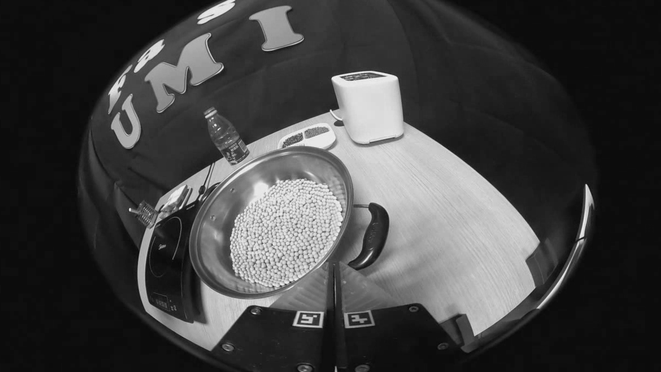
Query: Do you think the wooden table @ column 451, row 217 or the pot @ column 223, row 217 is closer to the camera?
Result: wooden table
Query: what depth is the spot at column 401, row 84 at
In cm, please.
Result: 61.6
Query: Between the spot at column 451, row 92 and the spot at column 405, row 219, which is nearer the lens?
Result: spot at column 405, row 219
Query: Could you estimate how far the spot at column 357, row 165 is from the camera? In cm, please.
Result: 31.4
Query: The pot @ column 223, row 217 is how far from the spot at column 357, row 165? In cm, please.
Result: 26.5
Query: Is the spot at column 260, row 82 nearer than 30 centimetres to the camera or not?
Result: No
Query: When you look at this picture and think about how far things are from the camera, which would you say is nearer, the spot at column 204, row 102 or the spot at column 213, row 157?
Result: spot at column 204, row 102
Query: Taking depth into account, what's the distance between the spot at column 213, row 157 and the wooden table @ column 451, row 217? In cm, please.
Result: 82.3
